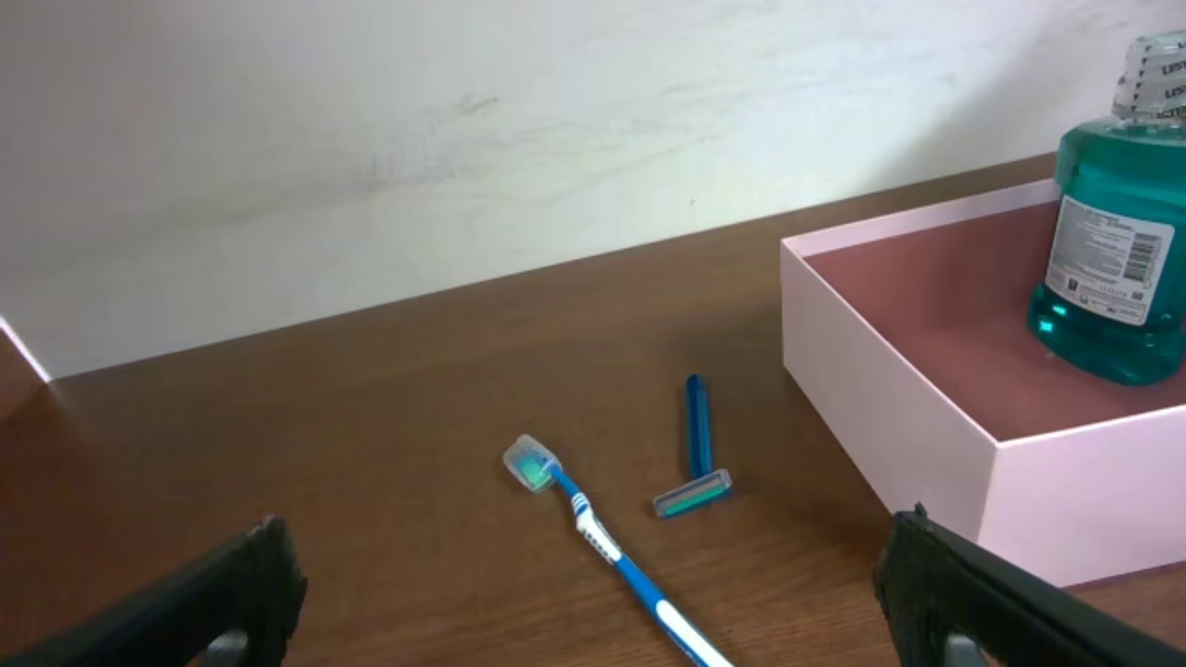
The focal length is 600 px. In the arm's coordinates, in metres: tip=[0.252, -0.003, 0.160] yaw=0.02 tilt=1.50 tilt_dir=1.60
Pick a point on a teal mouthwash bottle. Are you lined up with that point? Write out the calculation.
Teal mouthwash bottle: at (1109, 297)
Where the gripper would land, going straight down: below the picture
Gap right in the picture ≈ 0.258 m
Gap up in the picture ≈ 0.221 m
Picture right, in the arm's axes = (cos(yaw), sin(yaw)) = (cos(0.02), sin(0.02)) = (1.000, 0.020)
Picture up, in the arm's axes = (-sin(yaw), cos(yaw)) = (-0.020, 1.000)
Move = gap right * picture right + gap up * picture up = 0.258 * (1.000, 0.020) + 0.221 * (-0.020, 1.000) = (0.254, 0.226) m
Goal = tip + move = (0.252, -0.003) + (0.254, 0.226) = (0.506, 0.223) m
Distance to move = sqrt(0.254^2 + 0.226^2) = 0.340 m
Lined up (within 0.02 m)? 0.340 >= 0.02, so no
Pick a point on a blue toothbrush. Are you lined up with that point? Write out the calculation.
Blue toothbrush: at (532, 464)
Where the gripper would land, going straight down: below the picture
Gap right in the picture ≈ -0.067 m
Gap up in the picture ≈ 0.202 m
Picture right, in the arm's axes = (cos(yaw), sin(yaw)) = (cos(0.02), sin(0.02)) = (1.000, 0.020)
Picture up, in the arm's axes = (-sin(yaw), cos(yaw)) = (-0.020, 1.000)
Move = gap right * picture right + gap up * picture up = -0.067 * (1.000, 0.020) + 0.202 * (-0.020, 1.000) = (-0.071, 0.201) m
Goal = tip + move = (0.252, -0.003) + (-0.071, 0.201) = (0.181, 0.198) m
Distance to move = sqrt((-0.071)^2 + 0.201^2) = 0.213 m
Lined up (within 0.02 m)? 0.213 >= 0.02, so no
